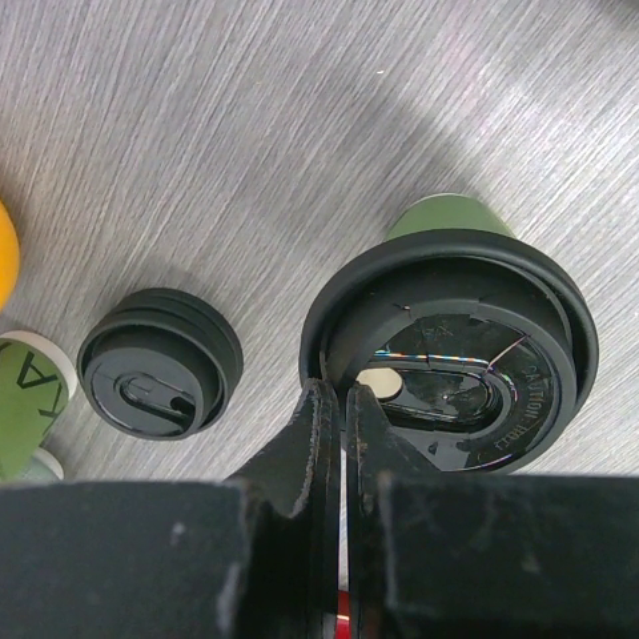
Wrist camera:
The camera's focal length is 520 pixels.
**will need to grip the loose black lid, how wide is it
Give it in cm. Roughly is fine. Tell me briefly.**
Somewhere near 9 centimeters.

